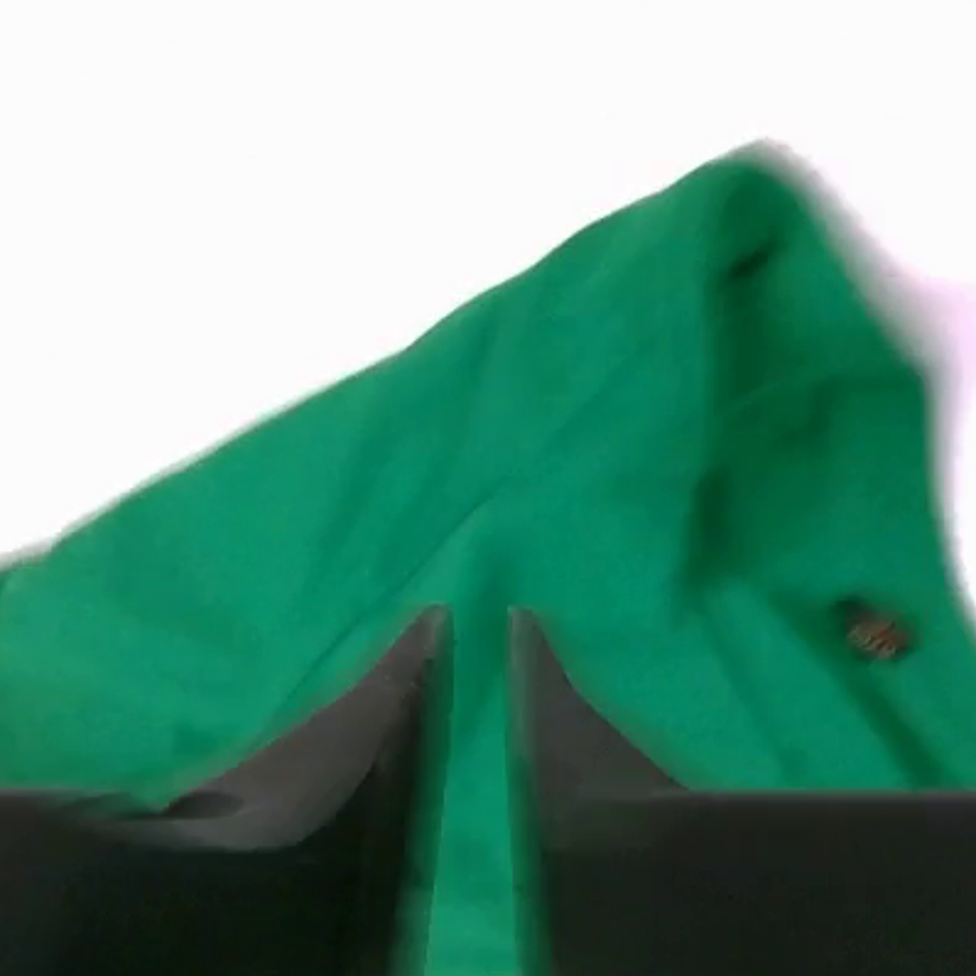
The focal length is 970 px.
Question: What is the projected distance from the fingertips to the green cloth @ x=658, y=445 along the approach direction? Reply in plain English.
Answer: Counting only the direction the gripper points, the green cloth is ahead of the jaw tips by 7.2 cm.

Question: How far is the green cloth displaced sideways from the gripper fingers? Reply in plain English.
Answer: The lateral offset of the green cloth from the gripper fingertips is 3.8 cm to the right.

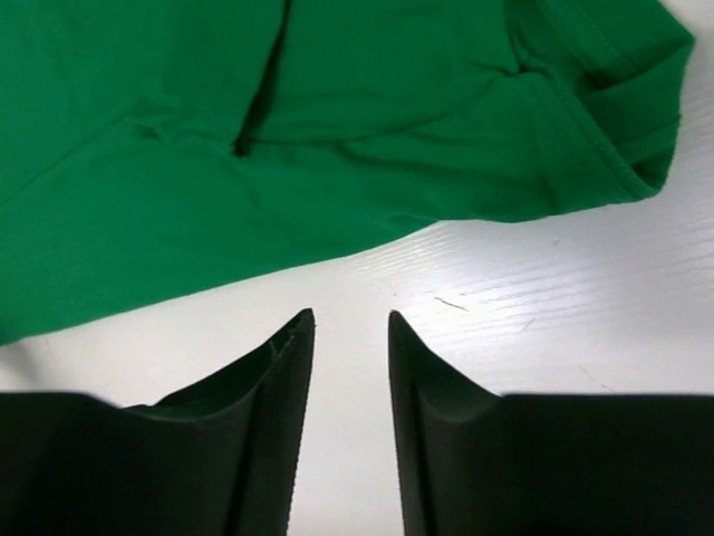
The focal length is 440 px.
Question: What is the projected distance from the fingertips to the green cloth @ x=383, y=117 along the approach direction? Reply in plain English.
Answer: Counting only the direction the gripper points, the green cloth @ x=383, y=117 is ahead of the jaw tips by 8.9 cm.

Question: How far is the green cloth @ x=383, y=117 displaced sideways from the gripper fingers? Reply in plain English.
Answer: The lateral offset of the green cloth @ x=383, y=117 from the gripper fingertips is 1.2 cm to the right.

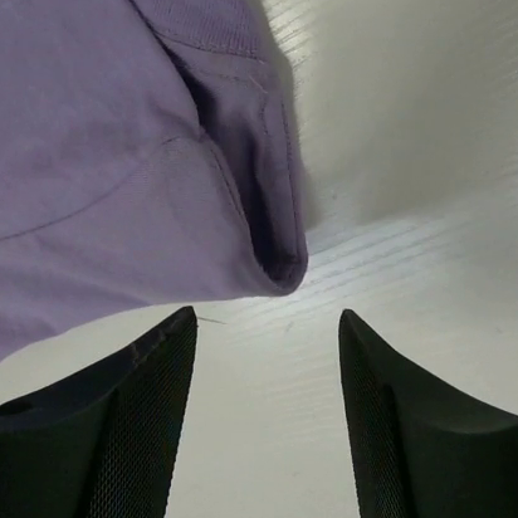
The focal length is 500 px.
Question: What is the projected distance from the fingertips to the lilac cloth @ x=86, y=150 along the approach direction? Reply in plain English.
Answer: Counting only the direction the gripper points, the lilac cloth is ahead of the jaw tips by 5.9 cm.

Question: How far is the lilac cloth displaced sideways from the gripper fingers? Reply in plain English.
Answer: The lateral offset of the lilac cloth from the gripper fingertips is 6.5 cm to the left.

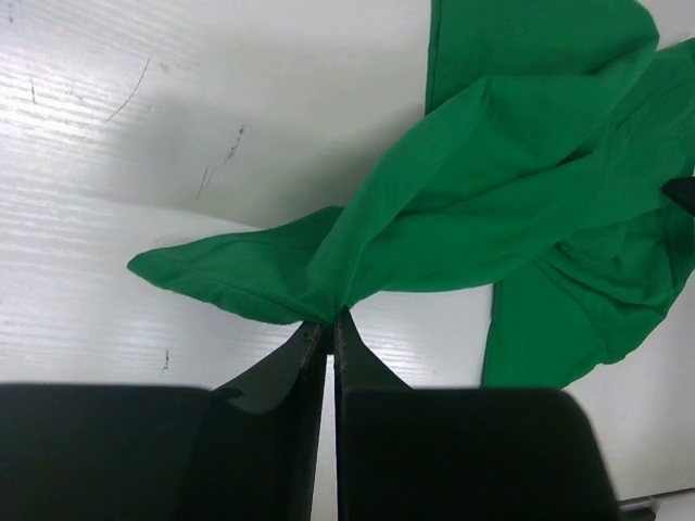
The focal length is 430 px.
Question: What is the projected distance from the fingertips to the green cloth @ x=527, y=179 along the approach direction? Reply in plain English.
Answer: Counting only the direction the gripper points, the green cloth is ahead of the jaw tips by 13.7 cm.

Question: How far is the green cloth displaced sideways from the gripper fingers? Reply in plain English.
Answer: The lateral offset of the green cloth from the gripper fingertips is 12.2 cm to the right.

